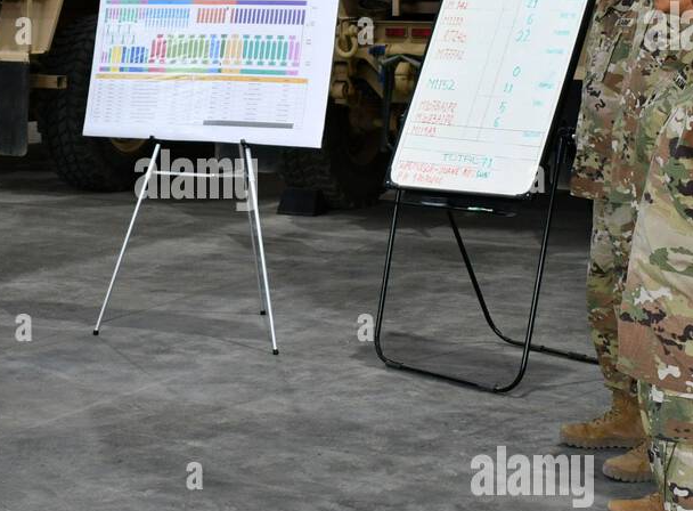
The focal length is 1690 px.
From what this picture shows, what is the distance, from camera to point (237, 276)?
7512 millimetres

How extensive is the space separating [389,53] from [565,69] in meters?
3.15

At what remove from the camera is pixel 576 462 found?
4857mm

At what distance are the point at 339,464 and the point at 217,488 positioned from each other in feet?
1.32

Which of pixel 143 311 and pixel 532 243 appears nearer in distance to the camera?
pixel 143 311

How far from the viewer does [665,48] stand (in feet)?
12.9

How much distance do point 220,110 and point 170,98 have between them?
9.8 inches

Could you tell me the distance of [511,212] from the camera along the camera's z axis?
557 centimetres

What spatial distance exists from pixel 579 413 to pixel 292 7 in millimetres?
1975

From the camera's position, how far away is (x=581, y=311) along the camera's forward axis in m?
6.92

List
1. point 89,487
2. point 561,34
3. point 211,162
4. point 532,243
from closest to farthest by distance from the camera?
point 89,487
point 561,34
point 532,243
point 211,162

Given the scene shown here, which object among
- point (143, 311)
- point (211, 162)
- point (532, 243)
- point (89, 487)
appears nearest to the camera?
point (89, 487)

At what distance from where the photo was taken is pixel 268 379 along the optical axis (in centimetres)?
574

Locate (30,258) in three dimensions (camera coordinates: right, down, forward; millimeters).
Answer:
(-1503, 14, 7961)

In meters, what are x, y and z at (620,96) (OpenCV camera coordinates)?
(0.72, -0.42, 4.53)

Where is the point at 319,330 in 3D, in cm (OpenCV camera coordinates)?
(-10, 29, 650)

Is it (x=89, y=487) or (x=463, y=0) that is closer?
(x=89, y=487)

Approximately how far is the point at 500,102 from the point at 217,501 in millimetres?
1932

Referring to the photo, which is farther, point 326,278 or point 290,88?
point 326,278

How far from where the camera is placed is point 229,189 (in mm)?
10255

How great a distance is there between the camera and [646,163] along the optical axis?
12.0 feet

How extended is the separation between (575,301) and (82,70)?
394 centimetres

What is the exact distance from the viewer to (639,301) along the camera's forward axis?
3175 mm
